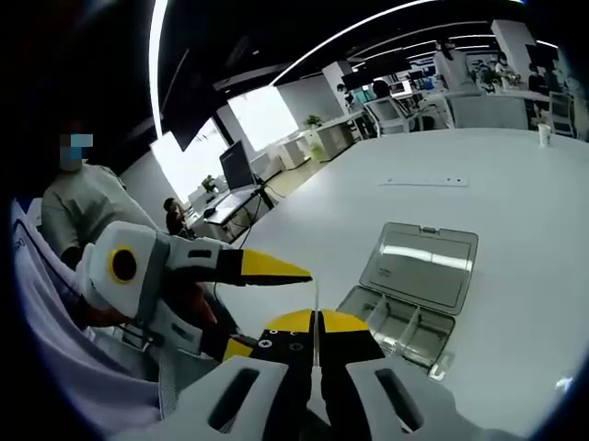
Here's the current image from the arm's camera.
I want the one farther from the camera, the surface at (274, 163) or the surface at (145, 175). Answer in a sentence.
When the surface at (274, 163) and the surface at (145, 175) are compared by camera distance, the farther is the surface at (274, 163).

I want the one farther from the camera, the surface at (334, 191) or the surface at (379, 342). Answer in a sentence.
When the surface at (334, 191) and the surface at (379, 342) are compared by camera distance, the farther is the surface at (334, 191).

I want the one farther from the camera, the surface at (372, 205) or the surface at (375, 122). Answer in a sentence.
When the surface at (372, 205) and the surface at (375, 122) are compared by camera distance, the farther is the surface at (375, 122).

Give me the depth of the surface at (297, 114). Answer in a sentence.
The distance between the lens and the surface at (297, 114) is 4.88 m.

